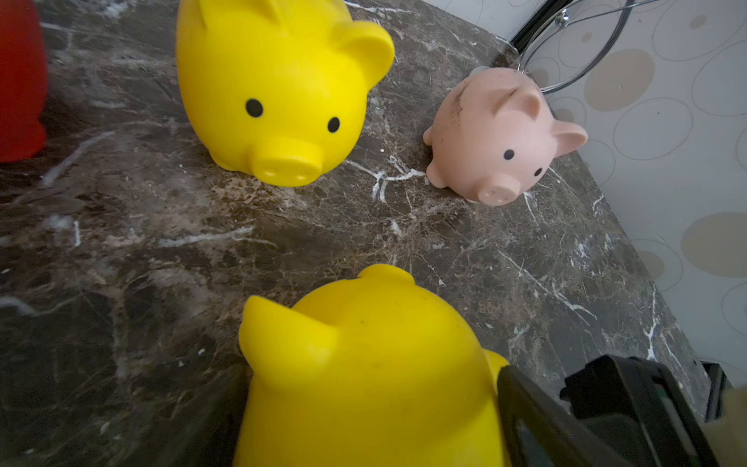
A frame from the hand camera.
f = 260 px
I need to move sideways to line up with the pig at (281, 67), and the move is 0.04 m left.
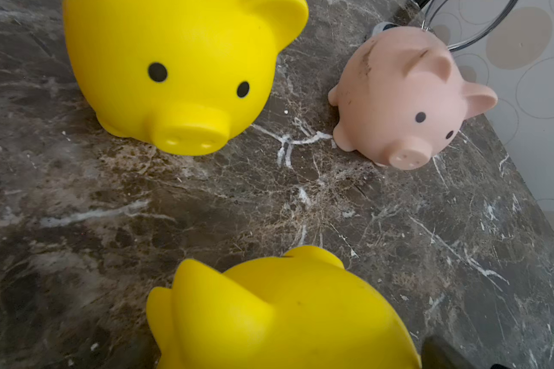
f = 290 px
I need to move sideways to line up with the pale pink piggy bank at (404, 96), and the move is 0.09 m right.
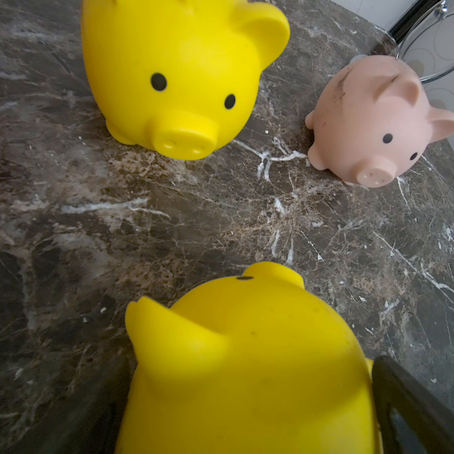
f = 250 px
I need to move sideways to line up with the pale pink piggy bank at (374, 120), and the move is 0.10 m right.
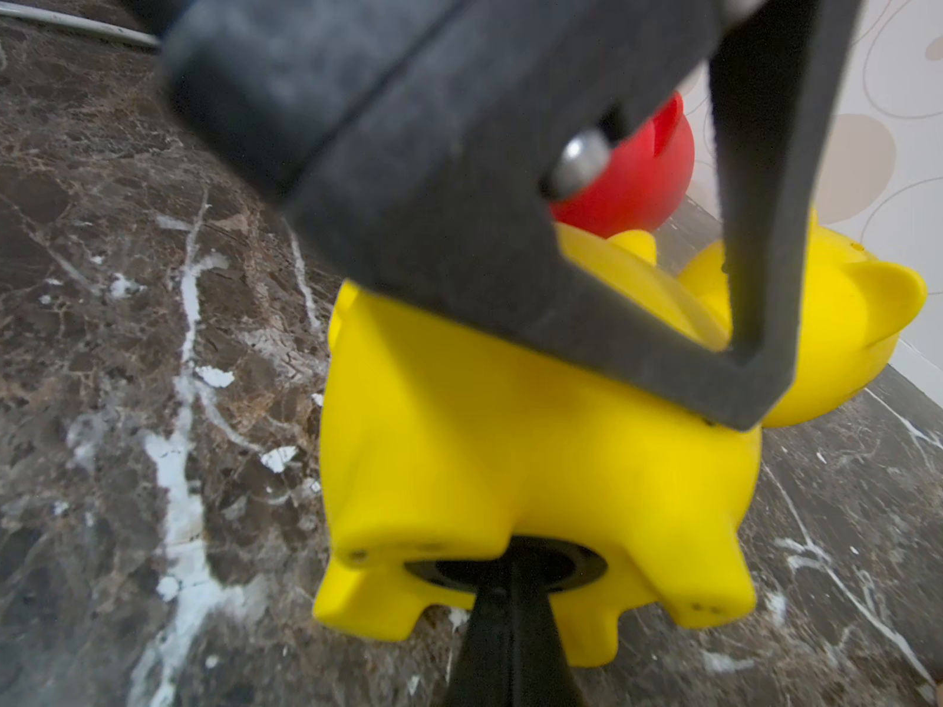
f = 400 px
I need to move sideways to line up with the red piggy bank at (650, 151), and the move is 0.08 m right.
